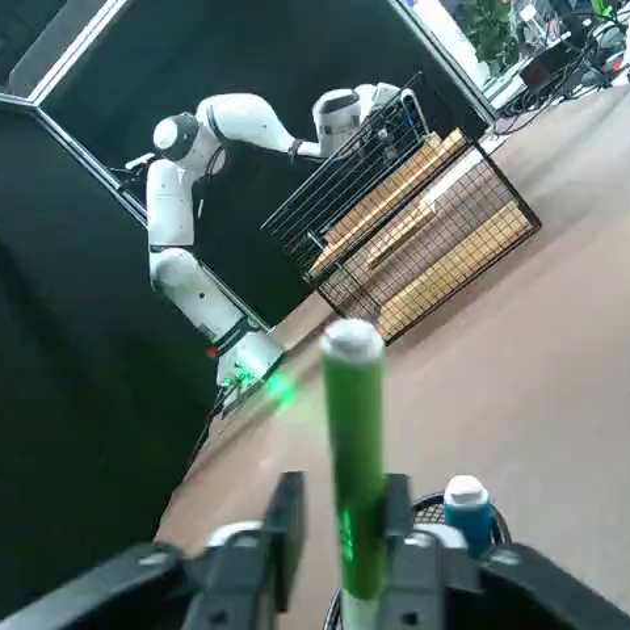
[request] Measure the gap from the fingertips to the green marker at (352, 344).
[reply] Roughly 0.057 m.
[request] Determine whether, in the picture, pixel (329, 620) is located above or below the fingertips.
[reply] Below.
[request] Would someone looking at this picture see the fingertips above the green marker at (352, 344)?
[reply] No.
